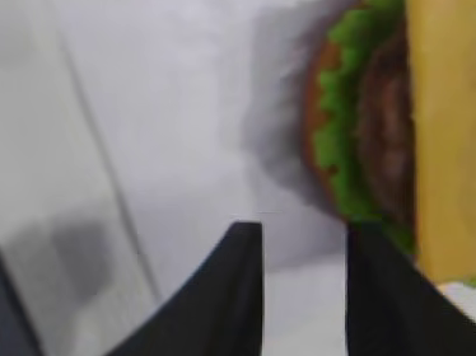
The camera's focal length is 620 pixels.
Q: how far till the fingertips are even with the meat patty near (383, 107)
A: 4.7 cm
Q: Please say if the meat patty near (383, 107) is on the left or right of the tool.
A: Right
